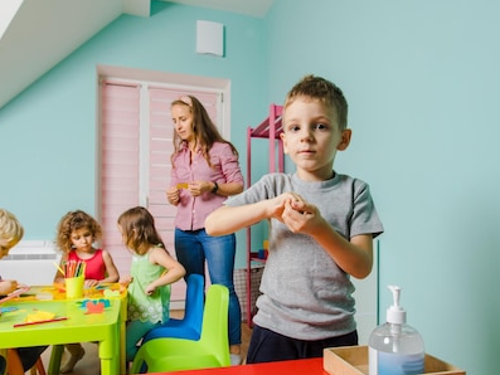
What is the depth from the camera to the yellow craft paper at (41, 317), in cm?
117.0
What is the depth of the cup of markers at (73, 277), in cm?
154.4
